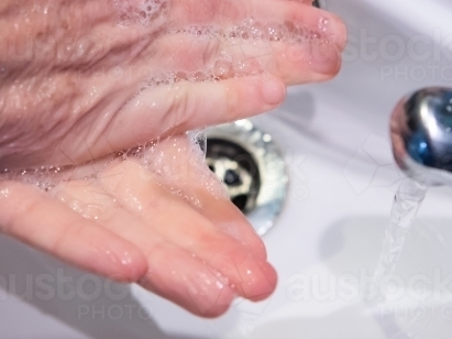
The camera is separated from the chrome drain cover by 49 cm.
